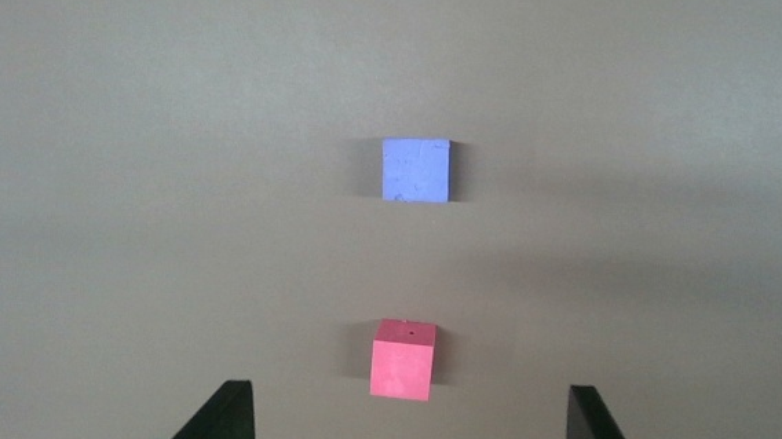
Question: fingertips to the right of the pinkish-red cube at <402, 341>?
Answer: yes

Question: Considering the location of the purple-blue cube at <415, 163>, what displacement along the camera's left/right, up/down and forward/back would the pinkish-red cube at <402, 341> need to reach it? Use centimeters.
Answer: right 1.4 cm / up 17.5 cm / back 3.2 cm

